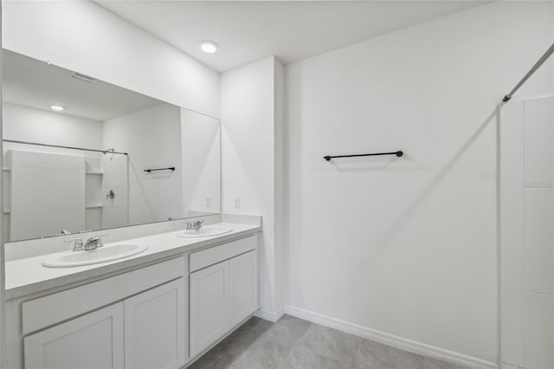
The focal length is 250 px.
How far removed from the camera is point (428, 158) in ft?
6.20

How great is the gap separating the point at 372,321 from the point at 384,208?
0.94 m

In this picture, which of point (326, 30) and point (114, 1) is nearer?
point (114, 1)

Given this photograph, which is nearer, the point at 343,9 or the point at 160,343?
the point at 160,343

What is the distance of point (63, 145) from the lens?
1.63 meters

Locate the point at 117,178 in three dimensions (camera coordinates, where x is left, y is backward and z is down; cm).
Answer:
(119, -190, -4)

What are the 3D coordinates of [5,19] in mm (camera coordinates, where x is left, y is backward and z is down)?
(1450, -1361, -881)

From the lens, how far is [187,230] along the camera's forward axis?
2242 millimetres

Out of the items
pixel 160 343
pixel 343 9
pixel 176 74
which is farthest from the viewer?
pixel 176 74

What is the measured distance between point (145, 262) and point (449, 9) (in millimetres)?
2600

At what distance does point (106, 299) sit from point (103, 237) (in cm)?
60

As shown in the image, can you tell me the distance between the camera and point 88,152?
1744 millimetres

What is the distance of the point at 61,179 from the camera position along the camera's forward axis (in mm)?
1620

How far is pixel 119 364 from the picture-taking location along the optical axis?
4.37 feet

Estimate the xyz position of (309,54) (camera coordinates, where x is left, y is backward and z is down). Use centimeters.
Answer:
(-30, -236, -120)

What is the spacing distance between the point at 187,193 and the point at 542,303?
2684mm

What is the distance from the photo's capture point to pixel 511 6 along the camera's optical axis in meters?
1.66

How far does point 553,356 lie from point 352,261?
1262 millimetres

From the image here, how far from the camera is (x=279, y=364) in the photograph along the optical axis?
5.89ft

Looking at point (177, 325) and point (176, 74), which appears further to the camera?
point (176, 74)

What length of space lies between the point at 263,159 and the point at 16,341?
1862mm

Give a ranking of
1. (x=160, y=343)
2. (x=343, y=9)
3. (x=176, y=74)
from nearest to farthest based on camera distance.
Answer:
(x=160, y=343) → (x=343, y=9) → (x=176, y=74)

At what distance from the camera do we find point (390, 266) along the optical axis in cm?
202
